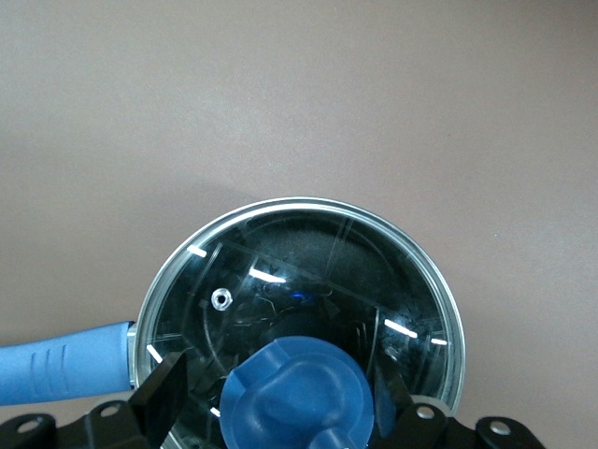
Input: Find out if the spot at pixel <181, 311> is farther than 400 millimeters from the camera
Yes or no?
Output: No.
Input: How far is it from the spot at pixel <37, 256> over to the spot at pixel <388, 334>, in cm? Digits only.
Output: 26.4
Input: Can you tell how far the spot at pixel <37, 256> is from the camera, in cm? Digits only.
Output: 27.5
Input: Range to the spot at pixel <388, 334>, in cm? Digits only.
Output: 21.7
